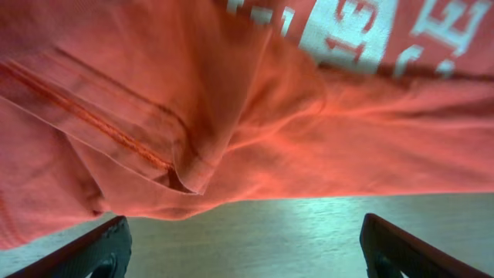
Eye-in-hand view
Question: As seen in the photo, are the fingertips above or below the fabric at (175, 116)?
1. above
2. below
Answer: 2

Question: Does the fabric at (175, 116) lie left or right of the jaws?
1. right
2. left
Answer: 2

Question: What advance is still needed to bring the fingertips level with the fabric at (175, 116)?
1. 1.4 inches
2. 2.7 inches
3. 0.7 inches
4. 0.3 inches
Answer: 2

